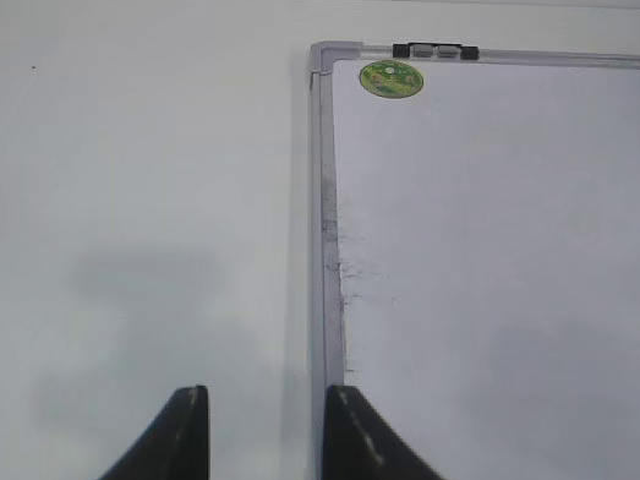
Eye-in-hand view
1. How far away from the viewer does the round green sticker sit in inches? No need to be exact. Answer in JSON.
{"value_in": 19}
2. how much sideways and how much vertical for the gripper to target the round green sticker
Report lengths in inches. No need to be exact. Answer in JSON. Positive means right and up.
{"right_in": 4, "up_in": 2}
